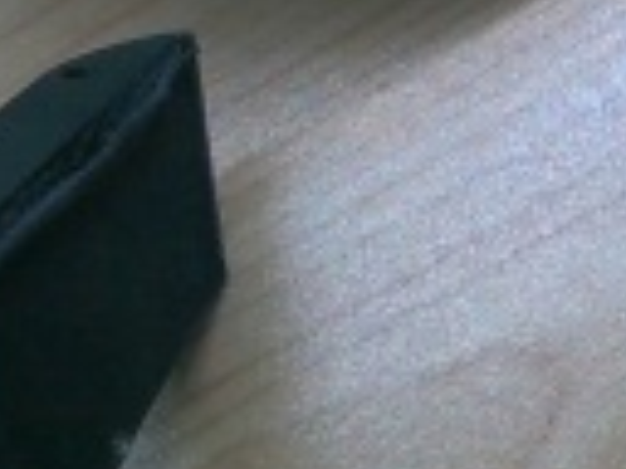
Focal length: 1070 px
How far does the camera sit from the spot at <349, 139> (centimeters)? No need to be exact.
11
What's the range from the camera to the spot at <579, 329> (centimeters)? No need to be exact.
10
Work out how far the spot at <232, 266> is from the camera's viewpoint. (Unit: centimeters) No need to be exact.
11
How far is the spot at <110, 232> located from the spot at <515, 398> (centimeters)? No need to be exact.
4
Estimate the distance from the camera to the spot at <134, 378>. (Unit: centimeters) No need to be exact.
9
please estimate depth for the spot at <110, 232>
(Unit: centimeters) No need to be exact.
8
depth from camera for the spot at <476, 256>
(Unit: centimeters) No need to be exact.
10
